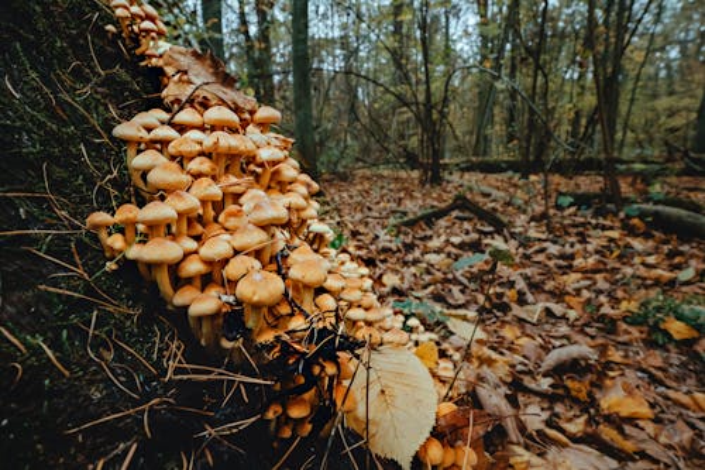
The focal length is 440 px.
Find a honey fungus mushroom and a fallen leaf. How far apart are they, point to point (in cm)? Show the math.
Honey fungus mushroom: pixel (258, 295), depth ≈ 35.1 cm
Fallen leaf: pixel (498, 402), depth ≈ 52.1 cm
Gap across the image ≈ 29.2 cm
Depth gap = 52.1 − 35.1 = 17.0 cm
Distance = √(gap across the image² + depth gap²) = √(29.2² + 17.0²) = 33.8 cm
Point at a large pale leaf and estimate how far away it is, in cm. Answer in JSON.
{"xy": [394, 402], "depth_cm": 38.5}
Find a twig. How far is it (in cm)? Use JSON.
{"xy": [119, 415], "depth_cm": 31.2}
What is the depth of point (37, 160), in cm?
34.7
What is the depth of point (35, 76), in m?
0.364
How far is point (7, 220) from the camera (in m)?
0.313
